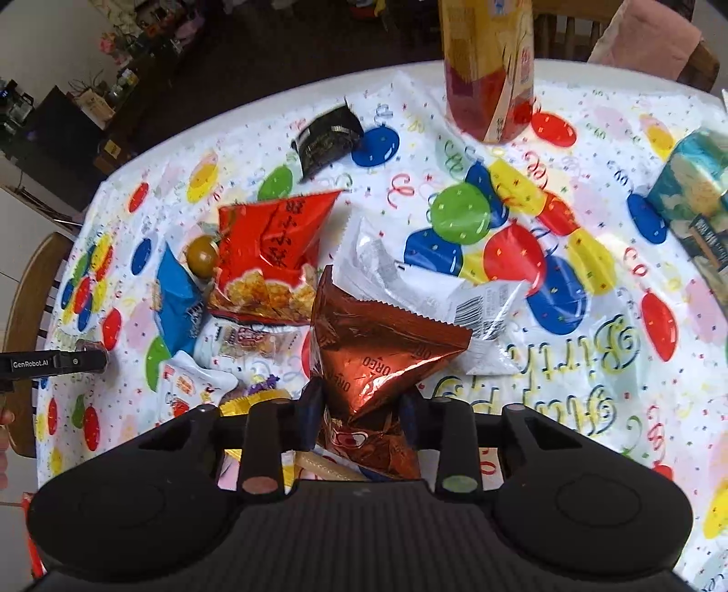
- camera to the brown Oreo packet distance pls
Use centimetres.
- 11.9 cm.
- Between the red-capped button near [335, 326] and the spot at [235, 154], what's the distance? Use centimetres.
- I'd need a view that shows the red-capped button, and this one doesn't.
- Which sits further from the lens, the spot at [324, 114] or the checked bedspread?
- I don't see any checked bedspread in this image.
